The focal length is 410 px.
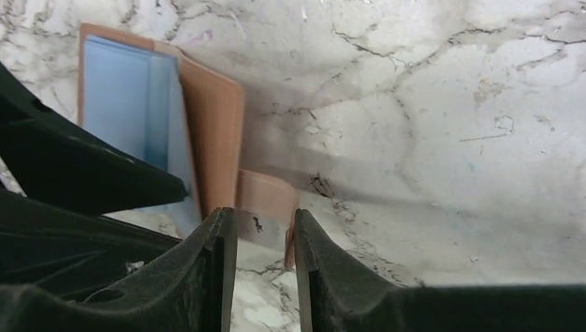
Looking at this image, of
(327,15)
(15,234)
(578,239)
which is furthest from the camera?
(327,15)

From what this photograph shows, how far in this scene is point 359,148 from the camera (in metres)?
0.191

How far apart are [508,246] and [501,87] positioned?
0.214ft

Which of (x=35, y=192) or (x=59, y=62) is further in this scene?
(x=59, y=62)

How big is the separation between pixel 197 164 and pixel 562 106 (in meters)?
0.154

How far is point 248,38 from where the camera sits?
0.669 feet

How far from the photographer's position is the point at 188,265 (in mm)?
89

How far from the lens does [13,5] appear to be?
285 mm

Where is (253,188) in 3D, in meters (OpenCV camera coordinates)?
(-0.019, 0.010, 0.187)

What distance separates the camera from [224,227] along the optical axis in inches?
4.77

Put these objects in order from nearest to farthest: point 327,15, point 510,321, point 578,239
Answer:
1. point 510,321
2. point 578,239
3. point 327,15

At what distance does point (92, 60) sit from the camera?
238 mm

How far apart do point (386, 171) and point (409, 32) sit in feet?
0.199

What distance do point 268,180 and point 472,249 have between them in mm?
94

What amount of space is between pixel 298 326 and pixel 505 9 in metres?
0.186

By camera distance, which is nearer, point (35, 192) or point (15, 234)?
point (15, 234)

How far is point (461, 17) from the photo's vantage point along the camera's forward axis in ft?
0.524

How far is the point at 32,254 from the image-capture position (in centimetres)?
15.2

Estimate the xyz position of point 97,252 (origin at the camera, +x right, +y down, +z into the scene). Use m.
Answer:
(-0.079, 0.035, 0.160)

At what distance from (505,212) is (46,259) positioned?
0.607 feet

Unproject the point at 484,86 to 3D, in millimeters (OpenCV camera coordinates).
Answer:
(75, -31, 162)

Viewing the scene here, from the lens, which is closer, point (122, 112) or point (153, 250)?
point (153, 250)

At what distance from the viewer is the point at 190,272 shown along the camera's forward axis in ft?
0.280
